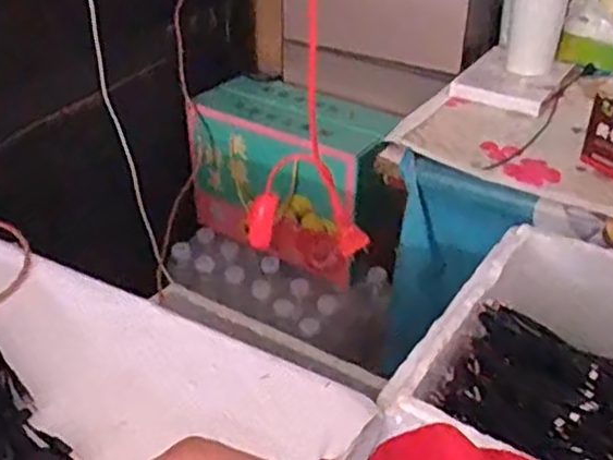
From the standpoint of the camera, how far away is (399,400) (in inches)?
24.63

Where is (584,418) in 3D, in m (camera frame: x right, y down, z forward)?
(0.244, 0.165, 0.658)

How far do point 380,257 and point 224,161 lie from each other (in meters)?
0.296

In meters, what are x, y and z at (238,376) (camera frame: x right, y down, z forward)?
(-0.057, 0.123, 0.623)

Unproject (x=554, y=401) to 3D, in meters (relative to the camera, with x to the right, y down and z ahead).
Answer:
(0.222, 0.154, 0.670)

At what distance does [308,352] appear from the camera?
1.081m

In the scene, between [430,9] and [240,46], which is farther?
[240,46]

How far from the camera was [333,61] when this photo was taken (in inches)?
44.94

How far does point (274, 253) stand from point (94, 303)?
1.816ft

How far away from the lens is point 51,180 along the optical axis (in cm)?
100.4

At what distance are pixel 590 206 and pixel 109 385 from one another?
0.540 meters

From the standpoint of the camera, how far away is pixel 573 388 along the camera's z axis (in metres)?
0.682

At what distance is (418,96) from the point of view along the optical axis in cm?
114.2

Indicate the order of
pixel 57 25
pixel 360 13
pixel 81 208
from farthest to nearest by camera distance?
pixel 360 13
pixel 81 208
pixel 57 25

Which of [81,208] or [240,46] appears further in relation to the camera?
[240,46]

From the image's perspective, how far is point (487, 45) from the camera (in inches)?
44.48

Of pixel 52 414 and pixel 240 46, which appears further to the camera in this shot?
pixel 240 46

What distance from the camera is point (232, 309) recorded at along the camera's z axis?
1171 millimetres

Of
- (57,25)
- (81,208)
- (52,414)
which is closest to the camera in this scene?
(52,414)

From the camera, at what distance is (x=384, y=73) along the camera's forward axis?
113.5 cm

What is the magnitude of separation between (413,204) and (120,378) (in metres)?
0.440

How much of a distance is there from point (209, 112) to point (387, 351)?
1.549 feet

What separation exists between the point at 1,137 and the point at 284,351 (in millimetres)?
483
